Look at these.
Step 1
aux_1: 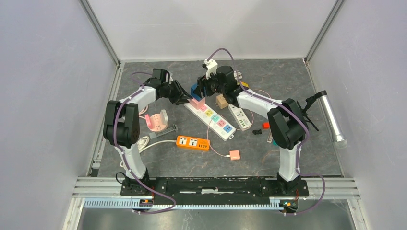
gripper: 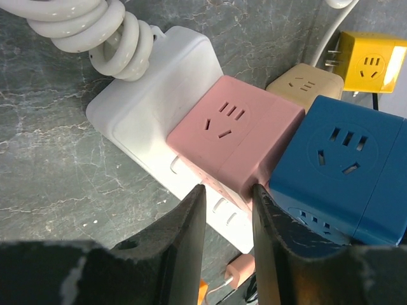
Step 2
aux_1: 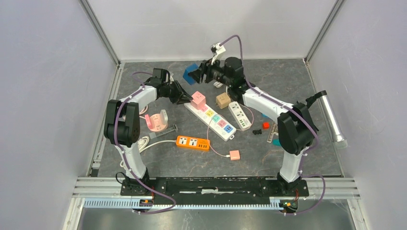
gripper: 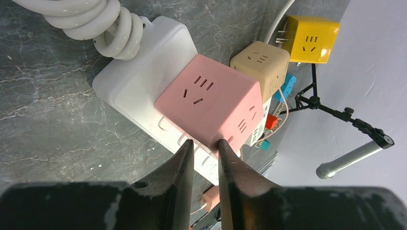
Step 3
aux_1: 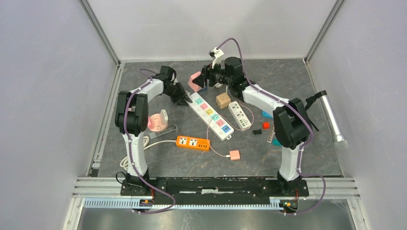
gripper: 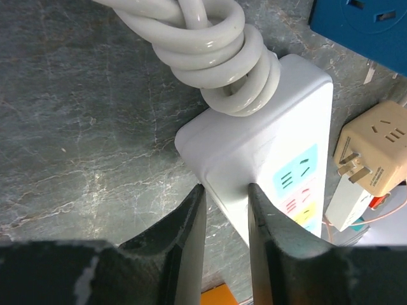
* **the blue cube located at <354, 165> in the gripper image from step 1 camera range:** 0.121 metres.
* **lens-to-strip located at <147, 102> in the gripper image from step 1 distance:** 0.146 metres.
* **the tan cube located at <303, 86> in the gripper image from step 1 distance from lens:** 0.251 metres.
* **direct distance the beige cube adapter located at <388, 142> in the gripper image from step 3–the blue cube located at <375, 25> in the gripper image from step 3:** 0.133 metres.
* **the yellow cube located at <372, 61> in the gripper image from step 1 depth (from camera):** 0.285 metres.
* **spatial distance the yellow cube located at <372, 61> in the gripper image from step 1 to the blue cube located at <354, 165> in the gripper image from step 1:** 0.228 metres.
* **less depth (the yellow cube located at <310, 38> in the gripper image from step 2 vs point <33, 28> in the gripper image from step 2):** Point <33, 28> in the gripper image from step 2.
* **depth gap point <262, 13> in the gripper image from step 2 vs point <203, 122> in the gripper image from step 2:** 0.131 metres.
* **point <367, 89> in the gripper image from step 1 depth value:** 0.303 metres.
